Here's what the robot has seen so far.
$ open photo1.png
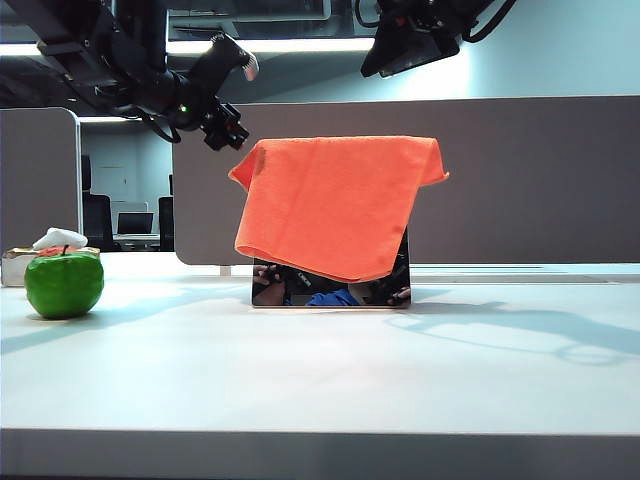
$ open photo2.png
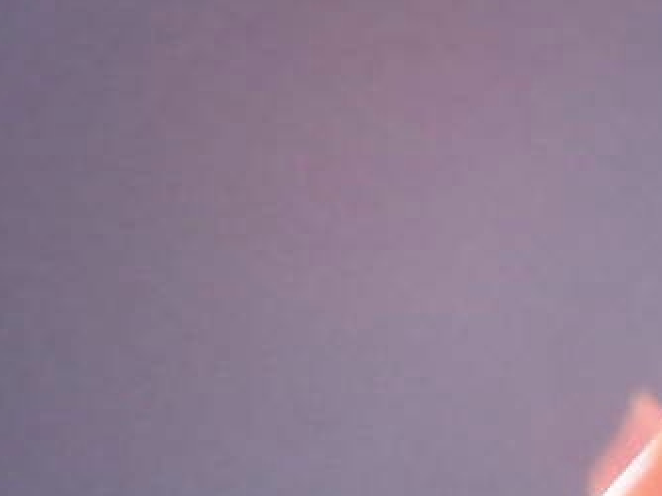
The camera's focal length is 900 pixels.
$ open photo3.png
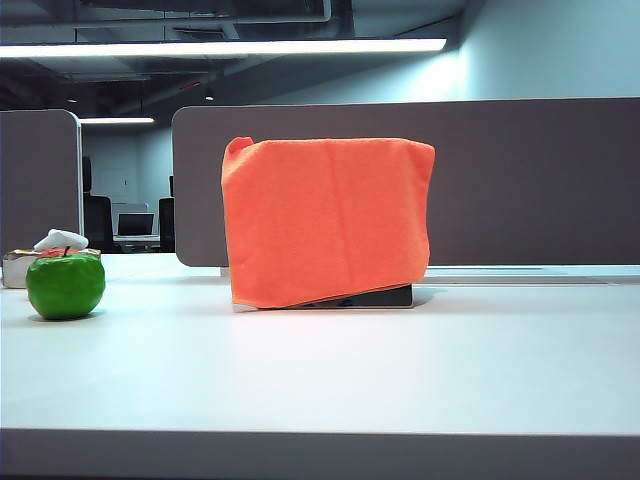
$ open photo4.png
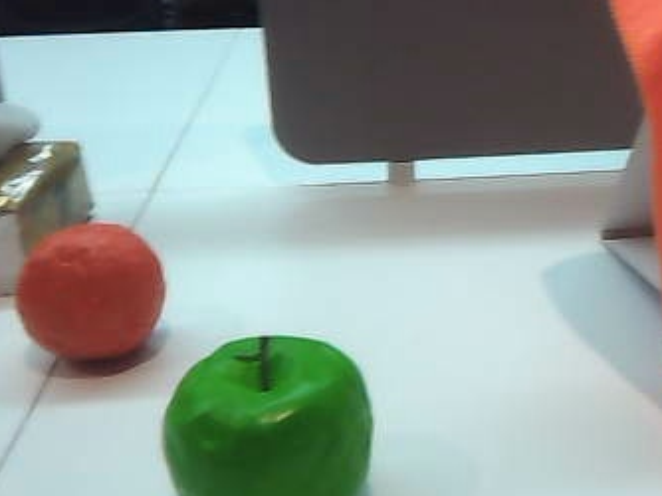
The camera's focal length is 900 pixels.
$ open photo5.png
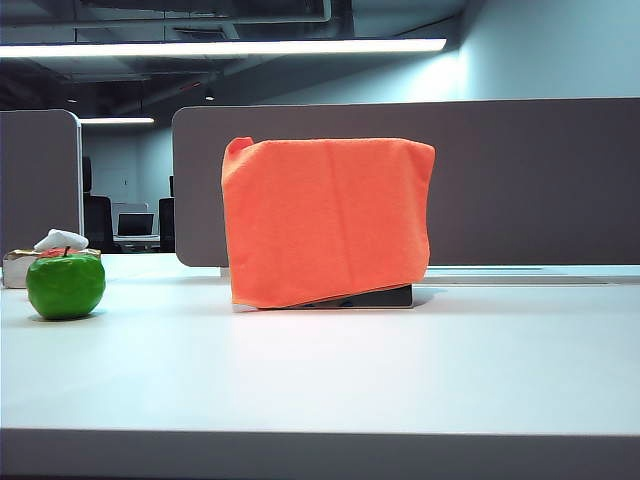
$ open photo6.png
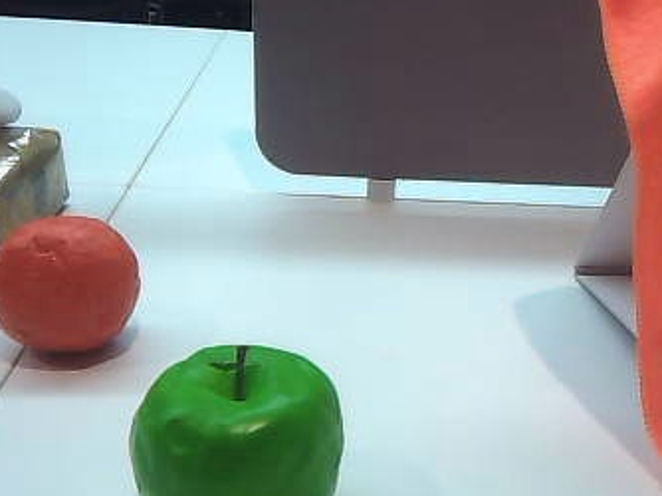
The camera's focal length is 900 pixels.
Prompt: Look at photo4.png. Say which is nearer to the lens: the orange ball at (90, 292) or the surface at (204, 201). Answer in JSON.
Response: {"result": "orange ball at (90, 292)"}

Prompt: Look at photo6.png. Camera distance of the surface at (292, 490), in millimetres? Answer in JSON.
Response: {"result_mm": 334}

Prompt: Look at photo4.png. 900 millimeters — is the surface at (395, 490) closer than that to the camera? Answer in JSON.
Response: {"result": true}

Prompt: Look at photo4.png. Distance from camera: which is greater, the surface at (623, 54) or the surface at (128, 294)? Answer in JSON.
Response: {"result": "surface at (623, 54)"}

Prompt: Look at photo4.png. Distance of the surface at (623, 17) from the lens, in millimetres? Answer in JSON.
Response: {"result_mm": 391}

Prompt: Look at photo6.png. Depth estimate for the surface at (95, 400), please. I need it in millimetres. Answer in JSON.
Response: {"result_mm": 464}

